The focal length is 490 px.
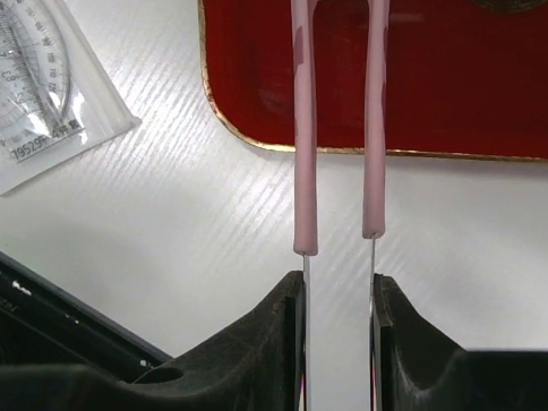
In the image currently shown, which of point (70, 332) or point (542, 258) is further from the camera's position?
point (70, 332)

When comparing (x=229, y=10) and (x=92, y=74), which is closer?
(x=229, y=10)

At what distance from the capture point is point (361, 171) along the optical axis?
0.224 m

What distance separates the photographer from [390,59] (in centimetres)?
20.4

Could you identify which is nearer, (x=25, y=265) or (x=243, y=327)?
(x=243, y=327)

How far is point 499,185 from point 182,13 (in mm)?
158

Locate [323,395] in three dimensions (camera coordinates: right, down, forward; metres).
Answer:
(0.027, 0.105, 0.266)

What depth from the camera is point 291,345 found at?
4.48 inches

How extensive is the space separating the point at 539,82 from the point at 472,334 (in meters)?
0.127

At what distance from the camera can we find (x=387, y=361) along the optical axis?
0.083m

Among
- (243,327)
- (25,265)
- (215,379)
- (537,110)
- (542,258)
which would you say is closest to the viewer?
(215,379)

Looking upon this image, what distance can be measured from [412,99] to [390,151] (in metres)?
0.027

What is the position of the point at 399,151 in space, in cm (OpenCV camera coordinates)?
(5.2, -2.3, 19.9)

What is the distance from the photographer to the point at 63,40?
23.5cm

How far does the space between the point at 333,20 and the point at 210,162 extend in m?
0.085

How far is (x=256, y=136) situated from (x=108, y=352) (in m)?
0.151

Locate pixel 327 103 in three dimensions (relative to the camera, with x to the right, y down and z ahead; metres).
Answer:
(0.024, -0.044, 0.216)

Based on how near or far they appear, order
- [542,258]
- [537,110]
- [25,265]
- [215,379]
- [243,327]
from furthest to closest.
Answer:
[25,265]
[542,258]
[537,110]
[243,327]
[215,379]

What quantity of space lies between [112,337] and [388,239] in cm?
15.9

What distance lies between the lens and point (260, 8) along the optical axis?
0.692 ft

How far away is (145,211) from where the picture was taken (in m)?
0.254

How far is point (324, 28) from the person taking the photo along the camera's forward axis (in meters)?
0.207

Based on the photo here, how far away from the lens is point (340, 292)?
24.5 centimetres
